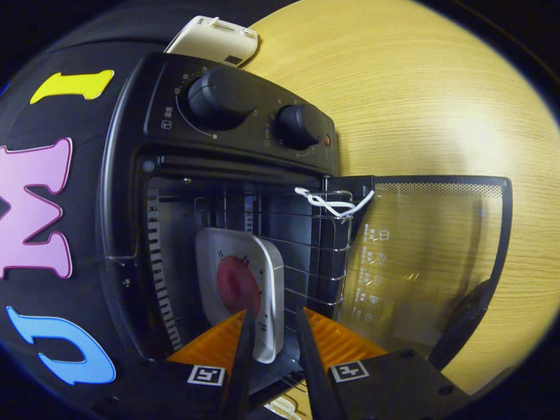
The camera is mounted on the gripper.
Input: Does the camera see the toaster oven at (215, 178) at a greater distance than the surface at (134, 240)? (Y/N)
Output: Y
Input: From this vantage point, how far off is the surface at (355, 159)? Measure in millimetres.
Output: About 188 millimetres
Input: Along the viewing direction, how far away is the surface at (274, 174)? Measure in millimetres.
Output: About 127 millimetres
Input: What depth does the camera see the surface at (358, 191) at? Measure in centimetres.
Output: About 14.8 centimetres
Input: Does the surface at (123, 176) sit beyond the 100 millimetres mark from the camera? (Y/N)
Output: N
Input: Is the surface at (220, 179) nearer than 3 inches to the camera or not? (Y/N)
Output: N
